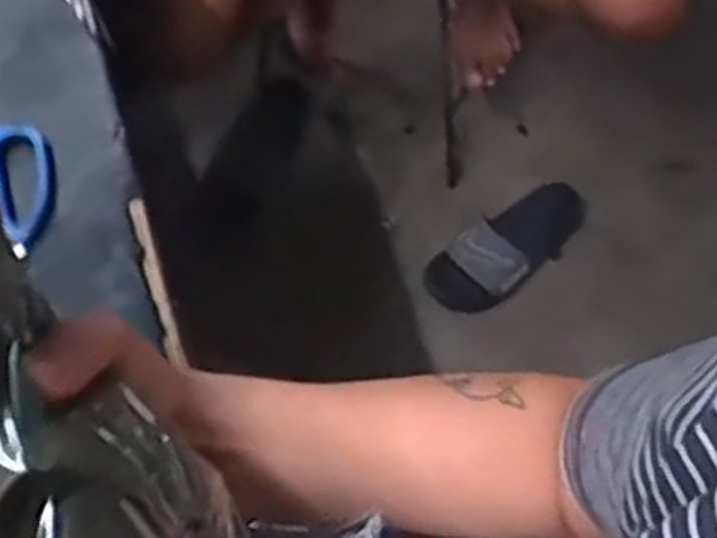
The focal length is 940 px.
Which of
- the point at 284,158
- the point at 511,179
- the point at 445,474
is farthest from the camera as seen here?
the point at 511,179

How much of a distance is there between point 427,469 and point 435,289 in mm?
968

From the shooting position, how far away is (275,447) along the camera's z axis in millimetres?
404

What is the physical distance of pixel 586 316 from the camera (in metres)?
1.360

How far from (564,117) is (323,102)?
38.1 centimetres

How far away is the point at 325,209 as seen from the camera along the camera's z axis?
1359mm

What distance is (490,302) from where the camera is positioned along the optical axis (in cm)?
136.5

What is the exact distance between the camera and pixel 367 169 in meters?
1.421

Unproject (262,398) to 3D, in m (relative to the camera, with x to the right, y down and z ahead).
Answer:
(-0.041, 0.056, 0.408)

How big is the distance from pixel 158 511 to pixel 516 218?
3.650 ft

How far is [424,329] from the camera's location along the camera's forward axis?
1381mm

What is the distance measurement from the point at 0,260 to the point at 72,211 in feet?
0.817

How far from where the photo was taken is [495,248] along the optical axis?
1356mm

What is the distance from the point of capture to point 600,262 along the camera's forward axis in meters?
1.407

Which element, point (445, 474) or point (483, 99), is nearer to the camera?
point (445, 474)

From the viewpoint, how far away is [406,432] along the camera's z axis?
41.1cm

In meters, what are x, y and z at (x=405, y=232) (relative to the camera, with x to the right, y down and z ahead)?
(0.070, -0.055, 1.414)

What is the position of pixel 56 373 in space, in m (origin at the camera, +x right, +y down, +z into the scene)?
(-0.100, 0.035, 0.317)

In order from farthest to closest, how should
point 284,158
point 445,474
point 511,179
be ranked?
point 511,179
point 284,158
point 445,474

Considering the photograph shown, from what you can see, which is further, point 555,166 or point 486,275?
point 555,166

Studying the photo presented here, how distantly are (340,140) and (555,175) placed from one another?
14.29 inches

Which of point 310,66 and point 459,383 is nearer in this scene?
point 459,383

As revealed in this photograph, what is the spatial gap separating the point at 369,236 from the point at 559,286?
11.42 inches
